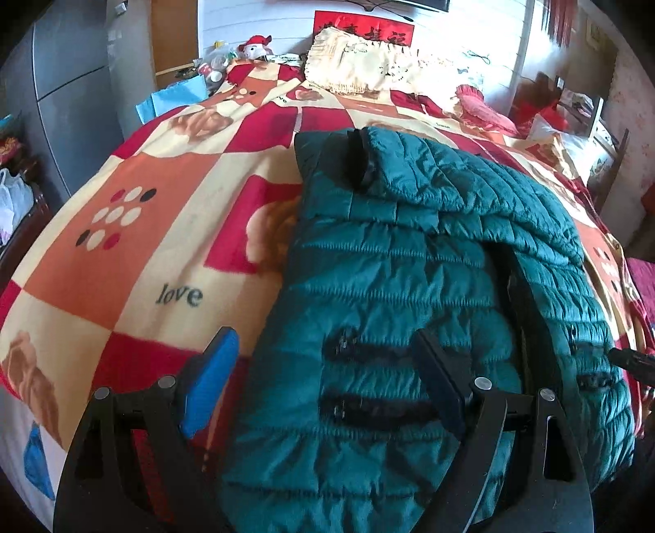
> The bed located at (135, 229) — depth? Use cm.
25.8
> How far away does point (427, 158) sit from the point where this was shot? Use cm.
26.4
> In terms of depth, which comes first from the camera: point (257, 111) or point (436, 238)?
point (436, 238)
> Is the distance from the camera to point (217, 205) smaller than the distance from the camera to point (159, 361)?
no
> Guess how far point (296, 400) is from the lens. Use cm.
13.6
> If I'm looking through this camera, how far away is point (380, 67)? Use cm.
82.0
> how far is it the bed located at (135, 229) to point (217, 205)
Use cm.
12.0
